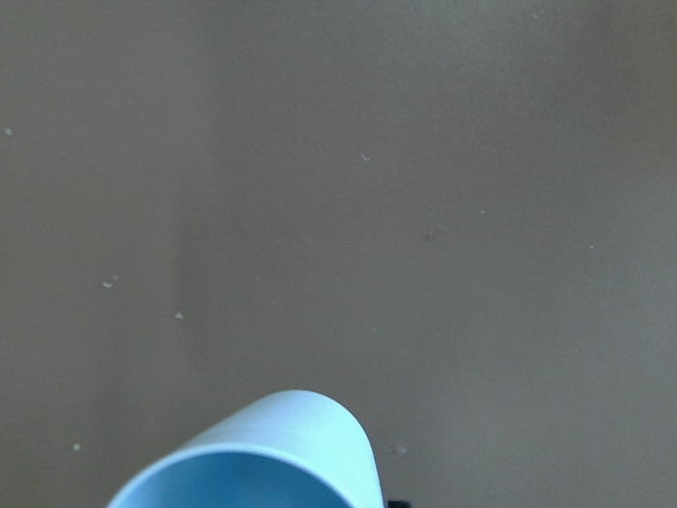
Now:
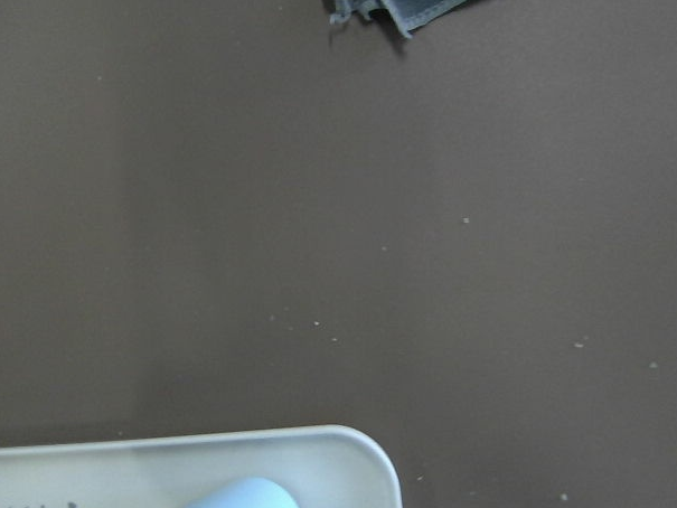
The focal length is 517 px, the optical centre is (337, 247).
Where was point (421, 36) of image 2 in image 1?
out of view
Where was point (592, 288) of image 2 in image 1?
[129, 224]
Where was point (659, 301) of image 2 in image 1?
[195, 247]
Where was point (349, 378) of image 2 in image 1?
out of view
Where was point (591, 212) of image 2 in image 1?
[139, 139]
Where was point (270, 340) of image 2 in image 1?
out of view
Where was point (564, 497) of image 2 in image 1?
[74, 449]
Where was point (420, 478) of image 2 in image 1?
out of view
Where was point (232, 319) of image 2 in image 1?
out of view
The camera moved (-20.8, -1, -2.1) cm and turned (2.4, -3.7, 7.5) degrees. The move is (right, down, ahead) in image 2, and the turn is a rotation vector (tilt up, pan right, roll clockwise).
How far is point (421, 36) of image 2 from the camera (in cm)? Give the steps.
In image 1: out of view, so can't triangulate
Depth by eye ≈ 27.6 cm
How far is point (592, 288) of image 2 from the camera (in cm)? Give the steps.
In image 1: (129, 224)
Lens distortion: small
With the camera's turn undone = (129, 224) rotated by (-2.4, 3.7, -7.5) degrees = (167, 270)
Disparity in x = 167 - 592 = -425 px
Pixels from centre = 167 - 337 = -170 px
Depth = (focal length · move right - pixels from centre · move ahead) / disparity = (517 · (-20.8) - (-170) · (-2.1)) / (-425) = (-10753.6 - 357) / (-425) = -11110.6 / (-425) = 26.1 cm
